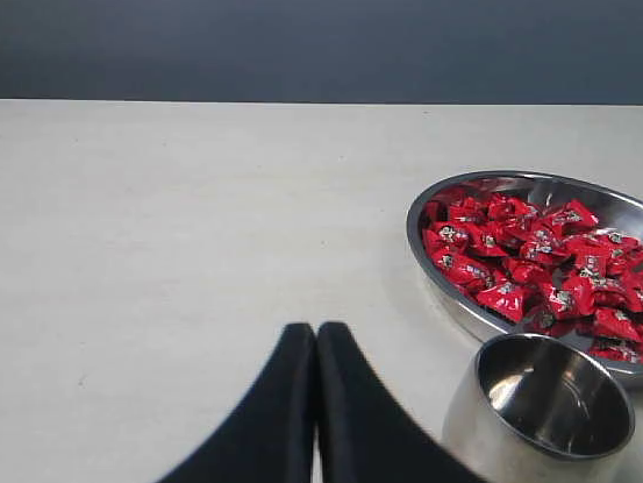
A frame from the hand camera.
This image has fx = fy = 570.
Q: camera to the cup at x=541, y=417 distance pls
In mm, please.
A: 314
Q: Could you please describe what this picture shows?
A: A dark gripper reaches over a pale, light-coloured surface, with a round metal bowl of red-wrapped candies and a shiny metal cup on the right.
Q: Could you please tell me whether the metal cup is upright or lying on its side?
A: It is upright.
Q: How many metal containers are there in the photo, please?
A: Two.
